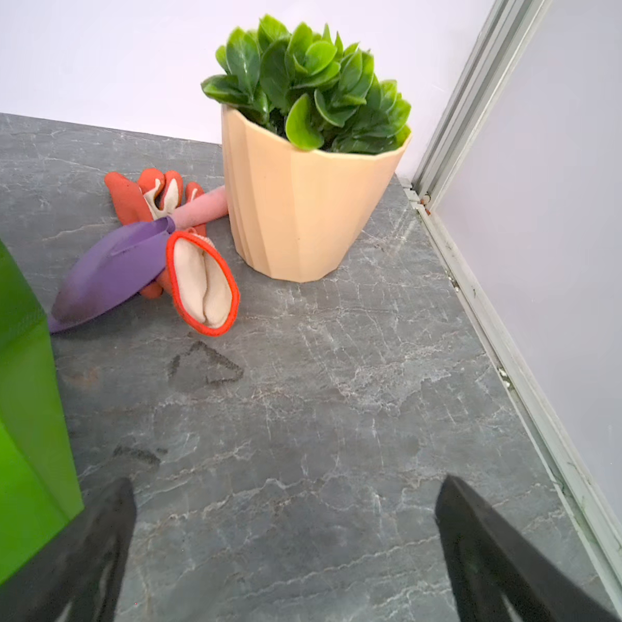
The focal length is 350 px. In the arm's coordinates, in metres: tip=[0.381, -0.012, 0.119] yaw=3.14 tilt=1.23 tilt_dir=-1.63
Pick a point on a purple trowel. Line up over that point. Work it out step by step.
Purple trowel: at (122, 264)
Going straight down, the gripper lands at: (251, 574)
Gap right in the image ≈ -0.108 m
Gap up in the image ≈ 0.163 m
Image right, in the arm's axes = (cos(yaw), sin(yaw)) = (cos(3.14), sin(3.14)) = (-1.000, 0.002)
Image up, in the arm's axes = (-sin(yaw), cos(yaw)) = (-0.002, -1.000)
Move = gap right * image right + gap up * image up = -0.108 * (-1.000, 0.002) + 0.163 * (-0.002, -1.000) = (0.108, -0.163) m
New position = tip + move = (0.381, -0.012) + (0.108, -0.163) = (0.489, -0.175) m
Distance to move = sqrt(0.108^2 + (-0.163)^2) = 0.196 m
Lined up before moving (within 0.02 m)? 0.196 >= 0.02, so no
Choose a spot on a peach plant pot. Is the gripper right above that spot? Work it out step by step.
Peach plant pot: at (301, 197)
Going straight down, the gripper lands at: (251, 574)
Gap right in the image ≈ 0.012 m
Gap up in the image ≈ 0.173 m
Image right, in the arm's axes = (cos(yaw), sin(yaw)) = (cos(3.14), sin(3.14)) = (-1.000, 0.002)
Image up, in the arm's axes = (-sin(yaw), cos(yaw)) = (-0.002, -1.000)
Move = gap right * image right + gap up * image up = 0.012 * (-1.000, 0.002) + 0.173 * (-0.002, -1.000) = (-0.012, -0.173) m
New position = tip + move = (0.381, -0.012) + (-0.012, -0.173) = (0.369, -0.185) m
Distance to move = sqrt((-0.012)^2 + (-0.173)^2) = 0.173 m
Lined up (within 0.02 m)? 0.173 >= 0.02, so no
